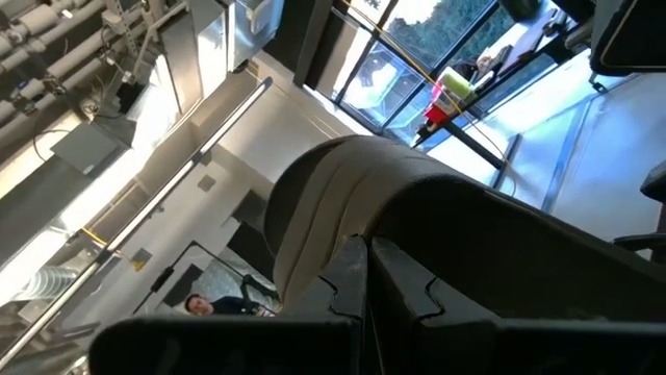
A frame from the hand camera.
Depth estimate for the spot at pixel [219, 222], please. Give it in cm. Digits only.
440.9

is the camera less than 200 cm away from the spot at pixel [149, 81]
no

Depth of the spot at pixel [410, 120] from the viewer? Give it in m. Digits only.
4.728

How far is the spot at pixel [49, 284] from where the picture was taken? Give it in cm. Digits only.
329.4

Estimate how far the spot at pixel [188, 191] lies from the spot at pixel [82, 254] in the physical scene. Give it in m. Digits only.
1.351

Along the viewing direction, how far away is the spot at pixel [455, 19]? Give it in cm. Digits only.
345.0

